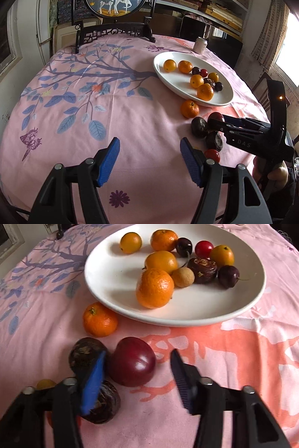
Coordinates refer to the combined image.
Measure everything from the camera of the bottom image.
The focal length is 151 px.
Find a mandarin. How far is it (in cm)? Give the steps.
Position in the image: (99, 319)
Endpoints: (84, 311), (114, 331)
Apparent size = √((114 - 84)² + (331 - 311)²) = 36 px
True size ≈ 3.7 cm
Distance from the camera = focal length × true size / apparent size = 151 × 3.7 / 36 = 15.5 cm
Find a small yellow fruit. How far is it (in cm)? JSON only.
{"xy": [44, 384], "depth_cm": 11.1}
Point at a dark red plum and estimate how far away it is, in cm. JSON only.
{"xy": [133, 361], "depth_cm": 10.5}
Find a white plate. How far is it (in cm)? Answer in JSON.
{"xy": [234, 311], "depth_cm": 11.1}
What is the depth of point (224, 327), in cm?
14.1
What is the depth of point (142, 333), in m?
0.154
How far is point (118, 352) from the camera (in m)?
0.111
